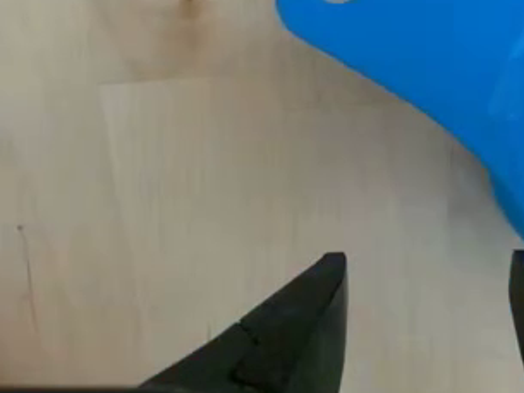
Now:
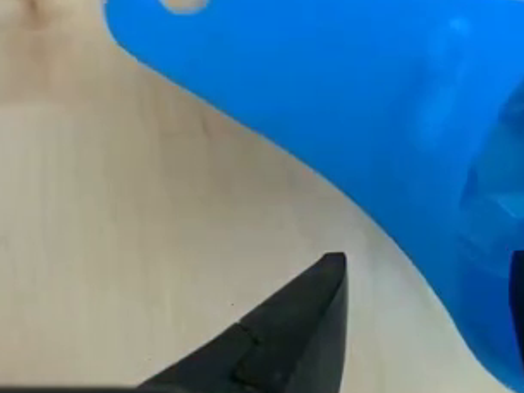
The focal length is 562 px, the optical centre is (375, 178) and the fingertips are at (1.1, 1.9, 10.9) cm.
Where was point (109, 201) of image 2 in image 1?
[242, 162]
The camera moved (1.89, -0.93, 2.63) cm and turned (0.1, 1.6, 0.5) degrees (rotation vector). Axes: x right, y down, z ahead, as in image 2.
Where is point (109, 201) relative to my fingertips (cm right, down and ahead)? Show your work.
In image 1: (242, 162)
Lens distortion: small
With the camera's turn undone = (242, 162) rotated by (-0.1, -1.6, -0.5) degrees = (225, 164)
Disparity in x = 225 - 109 = 116 px
Pixels from centre = 225 - 375 = -150 px
Depth = (focal length · move right - pixels from centre · move ahead) / disparity = (562 · 1.89 - (-150) · 2.63) / 116 = (1062.18 - (-394.5)) / 116 = 1456.68 / 116 = 12.6 cm
Right of the camera = (x - centre x) · depth / focal length = (109 - 375) · 12.6 / 562 = -6.0 cm
Down from the camera = (y - centre y) · depth / focal length = (201 - 178) · 12.6 / 562 = 0.5 cm
From the fingertips = (right, down, depth) - fingertips = (-6.0, 0.5, 12.6) - (1.1, 1.9, 10.9) = (-7.1, -1.4, 1.7) cm
If I closed now, would that point be between the fingertips? no
